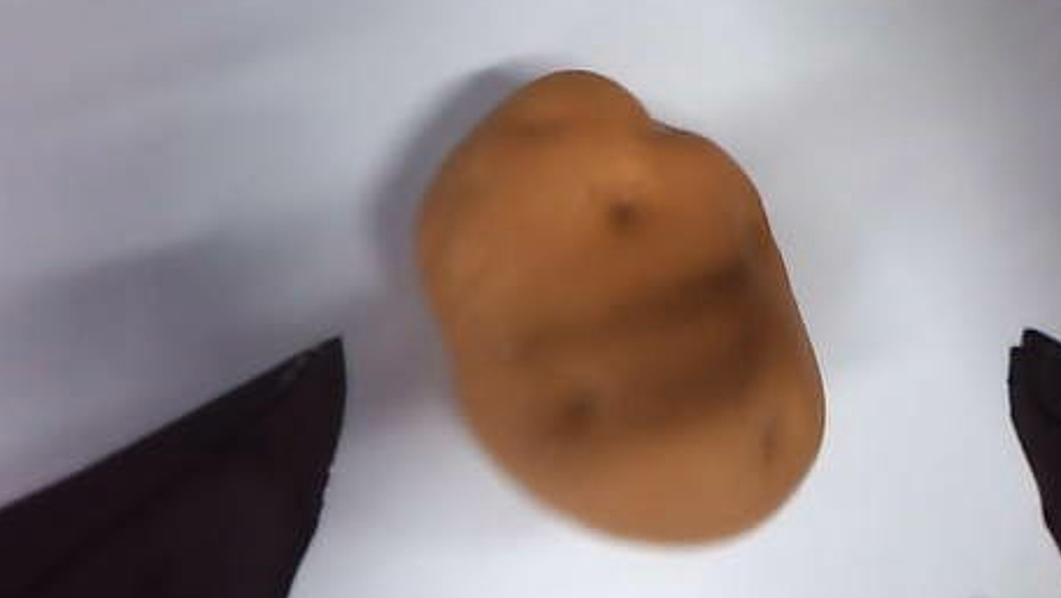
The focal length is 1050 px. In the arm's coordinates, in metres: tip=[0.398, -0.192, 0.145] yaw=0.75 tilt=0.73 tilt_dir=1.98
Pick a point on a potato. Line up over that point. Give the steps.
Potato: pixel (622, 308)
Going straight down, the gripper lands at: (591, 411)
Error right in the image ~ 0.004 m
Error up in the image ~ 0.018 m
Image right, in the arm's axes = (cos(yaw), sin(yaw)) = (cos(0.75), sin(0.75)) = (0.732, 0.682)
Image up, in the arm's axes = (-sin(yaw), cos(yaw)) = (-0.682, 0.732)
Move = error right * image right + error up * image up = 0.004 * (0.732, 0.682) + 0.018 * (-0.682, 0.732) = (-0.009, 0.016) m
Goal = tip + move = (0.398, -0.192) + (-0.009, 0.016) = (0.389, -0.176) m
Distance to move = sqrt((-0.009)**2 + 0.016**2) = 0.018 m
Lined up already (within 0.02 m)? 0.018 < 0.02, so yes
